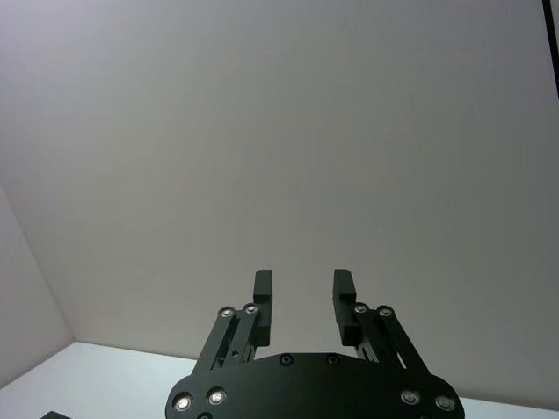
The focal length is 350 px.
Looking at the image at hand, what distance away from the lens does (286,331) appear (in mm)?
460

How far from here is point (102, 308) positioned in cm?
69.0

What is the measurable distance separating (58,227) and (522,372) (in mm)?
748

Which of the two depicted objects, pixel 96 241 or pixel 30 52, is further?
pixel 96 241

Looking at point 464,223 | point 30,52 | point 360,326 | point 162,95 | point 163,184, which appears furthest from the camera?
point 30,52

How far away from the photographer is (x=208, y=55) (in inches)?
14.79

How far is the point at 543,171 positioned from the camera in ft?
0.869

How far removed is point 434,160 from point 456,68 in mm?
75

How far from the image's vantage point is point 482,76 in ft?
0.868

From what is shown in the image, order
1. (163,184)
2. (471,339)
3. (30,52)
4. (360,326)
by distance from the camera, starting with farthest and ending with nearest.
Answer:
(30,52) > (163,184) > (471,339) > (360,326)

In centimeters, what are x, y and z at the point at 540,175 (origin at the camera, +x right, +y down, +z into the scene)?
(20.4, -2.7, 26.7)

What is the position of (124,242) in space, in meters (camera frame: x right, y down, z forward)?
(-0.257, 0.054, 0.571)

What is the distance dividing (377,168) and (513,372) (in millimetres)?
238

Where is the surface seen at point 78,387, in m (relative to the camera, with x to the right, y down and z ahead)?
(-0.348, 0.310, 0.595)

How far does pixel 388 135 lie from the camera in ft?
1.028

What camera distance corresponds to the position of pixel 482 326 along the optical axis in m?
0.329

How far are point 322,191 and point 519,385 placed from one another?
268 mm

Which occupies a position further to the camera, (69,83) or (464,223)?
(69,83)

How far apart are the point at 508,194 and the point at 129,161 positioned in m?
0.460

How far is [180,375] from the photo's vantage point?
54.2 centimetres

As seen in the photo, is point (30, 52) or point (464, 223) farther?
point (30, 52)

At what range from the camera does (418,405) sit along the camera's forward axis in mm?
105

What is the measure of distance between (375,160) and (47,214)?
638 mm
